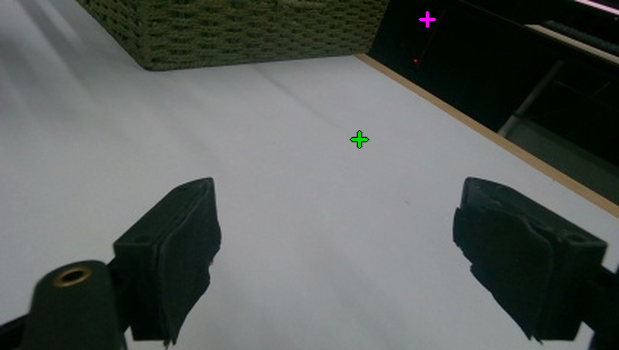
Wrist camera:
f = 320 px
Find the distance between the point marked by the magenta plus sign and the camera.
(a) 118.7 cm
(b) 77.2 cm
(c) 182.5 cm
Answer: (c) 182.5 cm
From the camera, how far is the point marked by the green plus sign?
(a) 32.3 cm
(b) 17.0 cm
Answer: (a) 32.3 cm
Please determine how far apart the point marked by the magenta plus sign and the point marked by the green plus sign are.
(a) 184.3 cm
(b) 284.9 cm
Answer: (a) 184.3 cm
